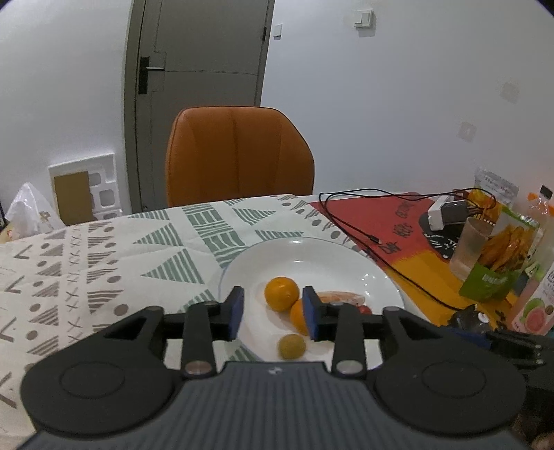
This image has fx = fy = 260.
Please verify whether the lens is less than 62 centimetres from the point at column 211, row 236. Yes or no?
yes
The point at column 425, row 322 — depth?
around 8.0 centimetres
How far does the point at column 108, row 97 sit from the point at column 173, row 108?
around 41.9 centimetres
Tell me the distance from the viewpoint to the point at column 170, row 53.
around 114.1 centimetres
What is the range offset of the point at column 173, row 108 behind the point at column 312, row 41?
around 30.7 centimetres
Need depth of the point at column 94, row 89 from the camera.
around 102.4 centimetres
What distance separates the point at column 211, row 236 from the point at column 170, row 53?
around 138.4 centimetres
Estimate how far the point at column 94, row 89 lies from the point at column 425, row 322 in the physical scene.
around 165.8 centimetres
